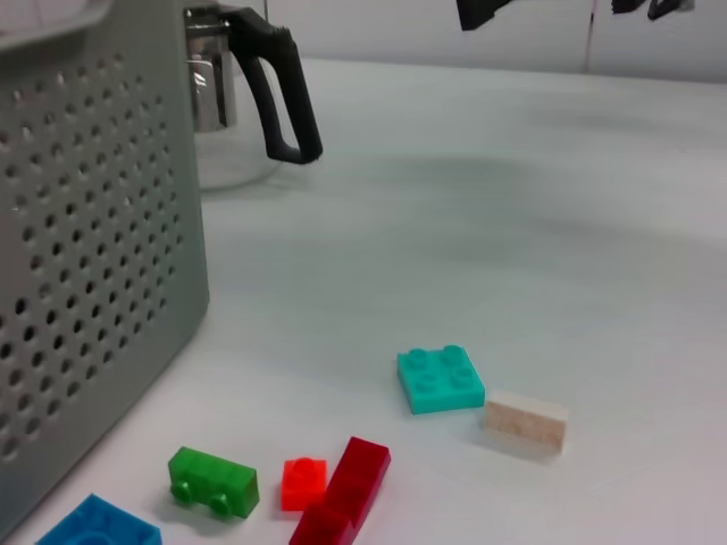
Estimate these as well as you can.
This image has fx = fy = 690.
Query: To touch the blue block seen at x=440, y=380 and then the green block seen at x=218, y=483, should the gripper travel to the left or right?
Result: Left.
Query: If someone viewed this photo upside down, would the black handle seen at x=256, y=40 look higher than the green block seen at x=218, y=483 to them?
Result: No.
Query: Sliding the camera sideways to centre the grey perforated storage bin seen at x=105, y=277, which way should it move, right or left?
Result: Left.
Query: Scanning this photo from bottom to top, which of the green block seen at x=218, y=483 or the black handle seen at x=256, y=40 do you reach last?
Result: The black handle.
Query: To swap the places of the blue block seen at x=440, y=380 and the green block seen at x=218, y=483, which way in the image must the blue block seen at x=440, y=380 move, left or right?
Result: Left.
